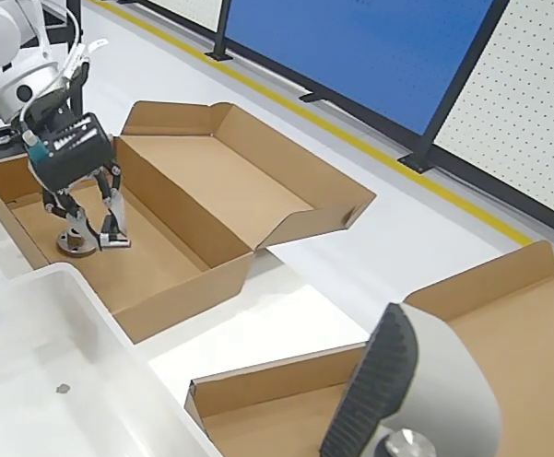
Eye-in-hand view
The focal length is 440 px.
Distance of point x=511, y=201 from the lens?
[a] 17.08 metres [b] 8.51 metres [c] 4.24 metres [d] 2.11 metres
d
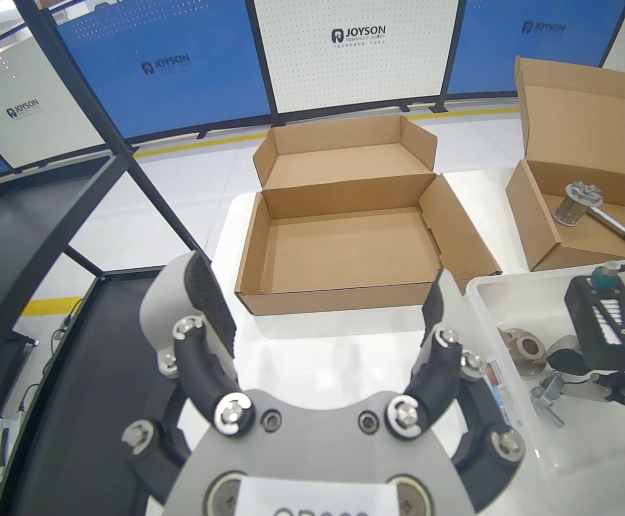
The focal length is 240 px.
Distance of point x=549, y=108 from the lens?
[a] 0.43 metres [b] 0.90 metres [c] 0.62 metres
a
